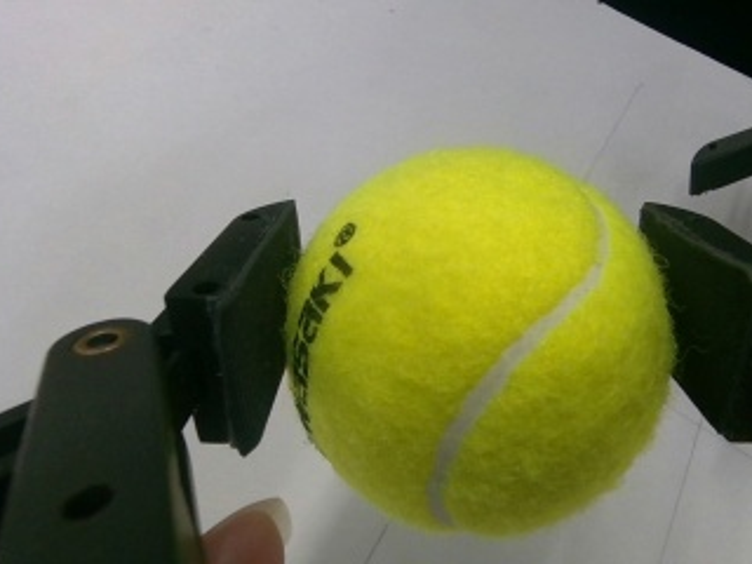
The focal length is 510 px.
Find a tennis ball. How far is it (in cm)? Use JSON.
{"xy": [480, 337], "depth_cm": 6.9}
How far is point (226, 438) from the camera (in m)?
0.083
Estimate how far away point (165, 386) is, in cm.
6.7
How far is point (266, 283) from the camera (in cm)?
9.1
